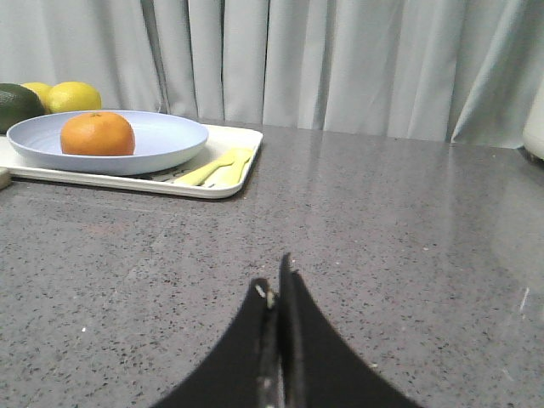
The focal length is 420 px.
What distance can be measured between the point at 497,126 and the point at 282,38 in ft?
1.302

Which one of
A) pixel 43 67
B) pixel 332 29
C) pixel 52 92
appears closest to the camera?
pixel 52 92

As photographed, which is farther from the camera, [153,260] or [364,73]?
[364,73]

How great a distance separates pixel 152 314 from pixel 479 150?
2.103 ft

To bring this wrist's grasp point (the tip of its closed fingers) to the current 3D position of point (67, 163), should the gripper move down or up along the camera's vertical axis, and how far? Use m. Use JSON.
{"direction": "up", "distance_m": 0.062}

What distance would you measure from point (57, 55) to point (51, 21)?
57 millimetres

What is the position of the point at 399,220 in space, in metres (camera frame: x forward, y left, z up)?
(0.413, -0.128, -0.026)

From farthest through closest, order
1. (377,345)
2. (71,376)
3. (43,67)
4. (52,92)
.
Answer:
(43,67) > (52,92) > (377,345) > (71,376)

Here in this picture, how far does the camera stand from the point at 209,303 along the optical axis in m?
0.270

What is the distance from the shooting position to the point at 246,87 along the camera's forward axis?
75.0 cm

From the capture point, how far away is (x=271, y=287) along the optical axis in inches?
4.11

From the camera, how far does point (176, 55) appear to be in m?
0.736

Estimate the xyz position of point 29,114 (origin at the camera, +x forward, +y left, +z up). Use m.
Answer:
(0.557, 0.316, 0.105)

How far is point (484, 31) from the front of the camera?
0.660 meters

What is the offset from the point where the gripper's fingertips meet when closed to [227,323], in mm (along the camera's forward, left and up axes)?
(137, 28, -46)

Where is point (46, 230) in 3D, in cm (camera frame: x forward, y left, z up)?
(34.0, 18.0, -2.9)

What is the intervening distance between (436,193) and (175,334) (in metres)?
0.365

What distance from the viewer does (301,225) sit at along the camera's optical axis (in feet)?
1.266

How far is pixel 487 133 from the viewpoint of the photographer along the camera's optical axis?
0.732 m

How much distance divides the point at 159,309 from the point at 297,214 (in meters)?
0.183

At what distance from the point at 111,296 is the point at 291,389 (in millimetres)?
223

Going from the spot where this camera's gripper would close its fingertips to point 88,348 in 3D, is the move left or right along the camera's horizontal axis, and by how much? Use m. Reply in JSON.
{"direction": "left", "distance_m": 0.100}

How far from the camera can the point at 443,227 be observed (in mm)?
408

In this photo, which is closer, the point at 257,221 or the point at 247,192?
the point at 257,221

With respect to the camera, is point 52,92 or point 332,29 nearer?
point 52,92

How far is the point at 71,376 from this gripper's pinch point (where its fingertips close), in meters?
0.149

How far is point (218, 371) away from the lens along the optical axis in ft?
0.234
